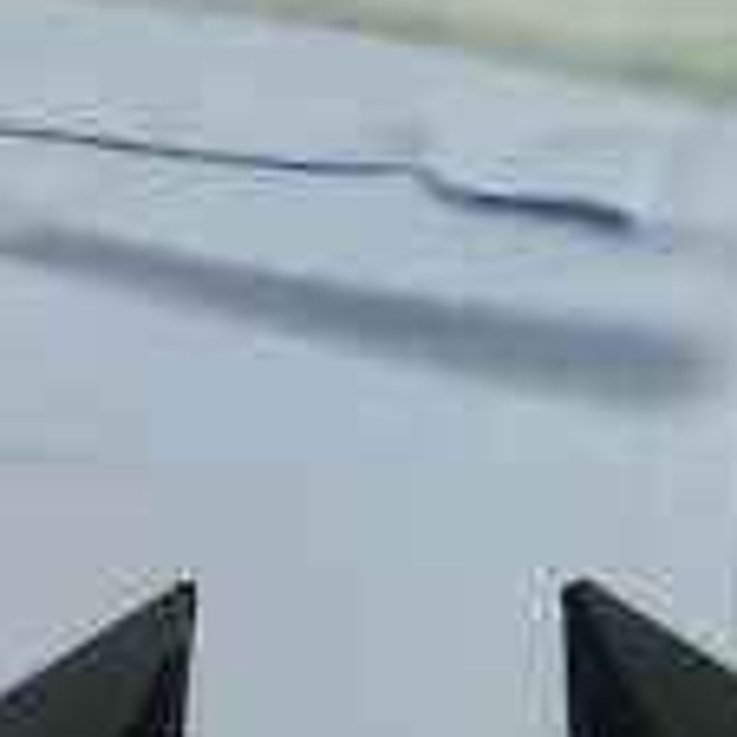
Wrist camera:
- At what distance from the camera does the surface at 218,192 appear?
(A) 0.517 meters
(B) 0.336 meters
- B
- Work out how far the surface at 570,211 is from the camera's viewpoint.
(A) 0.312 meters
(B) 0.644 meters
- A
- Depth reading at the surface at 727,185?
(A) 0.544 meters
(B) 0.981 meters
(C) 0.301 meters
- C
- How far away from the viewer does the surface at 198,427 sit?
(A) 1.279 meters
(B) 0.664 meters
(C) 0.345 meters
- C
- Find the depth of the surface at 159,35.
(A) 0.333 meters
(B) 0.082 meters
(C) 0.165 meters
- A
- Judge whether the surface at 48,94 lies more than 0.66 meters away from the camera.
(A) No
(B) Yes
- A
